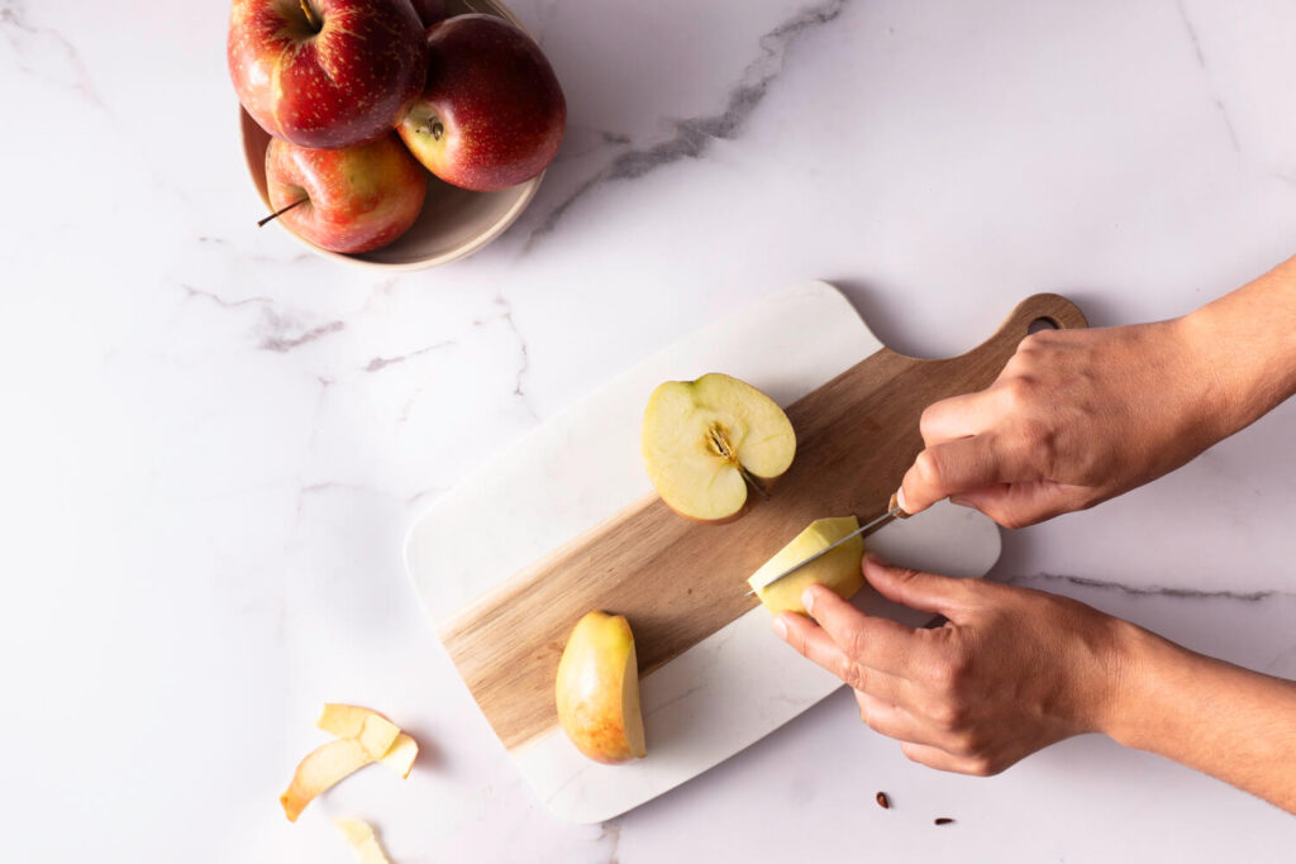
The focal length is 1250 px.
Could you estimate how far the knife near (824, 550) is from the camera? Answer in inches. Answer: 22
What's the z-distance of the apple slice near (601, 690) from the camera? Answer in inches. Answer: 22
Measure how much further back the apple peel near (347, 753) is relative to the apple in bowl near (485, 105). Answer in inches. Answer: 3
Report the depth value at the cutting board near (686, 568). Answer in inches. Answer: 23
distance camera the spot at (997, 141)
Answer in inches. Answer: 24
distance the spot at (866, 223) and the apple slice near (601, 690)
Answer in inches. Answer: 10
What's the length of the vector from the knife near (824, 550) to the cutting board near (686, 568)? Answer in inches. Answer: 3
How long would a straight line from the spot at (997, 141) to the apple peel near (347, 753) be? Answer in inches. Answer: 17
